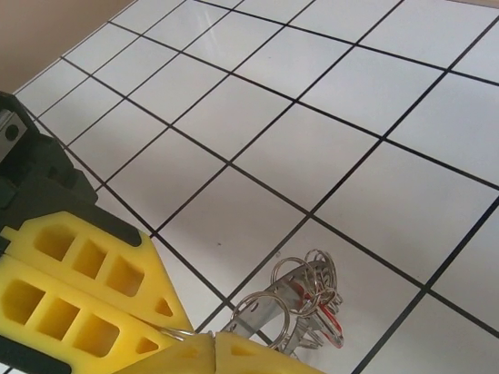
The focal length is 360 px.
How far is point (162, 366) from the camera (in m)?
0.073
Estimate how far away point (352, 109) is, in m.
0.345
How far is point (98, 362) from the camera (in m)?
0.104
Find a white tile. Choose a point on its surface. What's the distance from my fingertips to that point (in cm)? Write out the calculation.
Where the fingertips would meet: at (215, 353), depth ≈ 9.3 cm
White tile: at (406, 208), depth ≈ 27.8 cm
Forward = object depth - fingertip depth = 27.8 - 9.3 = 18.5 cm
Right of the fingertips ≈ 15.3 cm
Down from the fingertips ≈ -4.5 cm
Straight-line distance = √(forward² + right² + down²) = √(18.5² + 15.3² + (-4.5)²) = 24.4 cm
